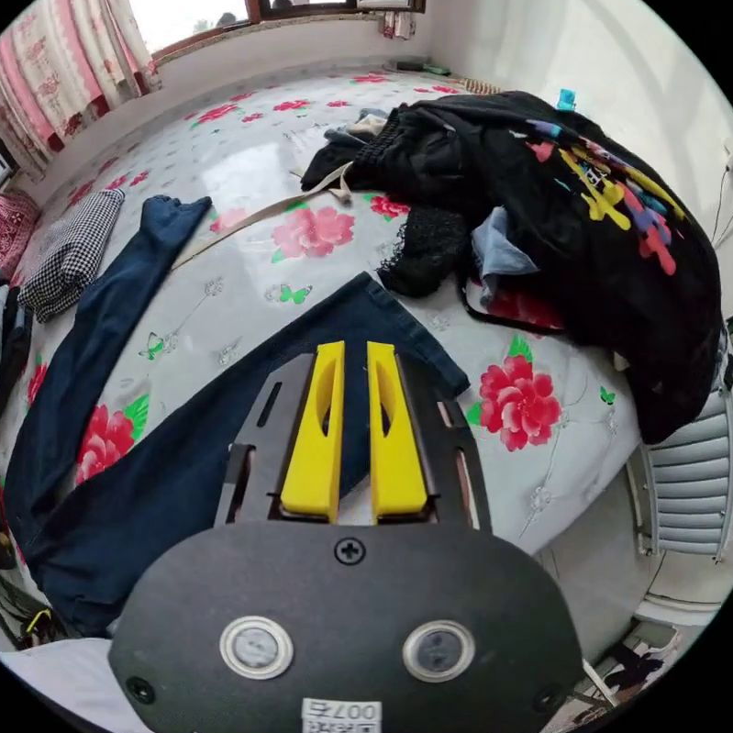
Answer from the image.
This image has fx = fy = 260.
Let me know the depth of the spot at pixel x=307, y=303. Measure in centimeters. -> Depth: 39.1 cm.
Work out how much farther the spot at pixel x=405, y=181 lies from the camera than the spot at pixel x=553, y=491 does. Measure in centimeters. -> It's 12.9 cm farther away.
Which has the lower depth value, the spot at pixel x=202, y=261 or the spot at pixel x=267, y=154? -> The spot at pixel x=202, y=261 is nearer the lens.
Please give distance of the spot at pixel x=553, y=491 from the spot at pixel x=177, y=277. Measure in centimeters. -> Estimated: 75.7 cm.
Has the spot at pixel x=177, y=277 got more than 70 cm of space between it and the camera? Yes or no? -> No.
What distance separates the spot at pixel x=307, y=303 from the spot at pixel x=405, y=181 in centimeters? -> My estimate is 32.6 cm.
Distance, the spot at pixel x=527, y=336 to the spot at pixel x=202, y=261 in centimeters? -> Just about 61.8 cm.
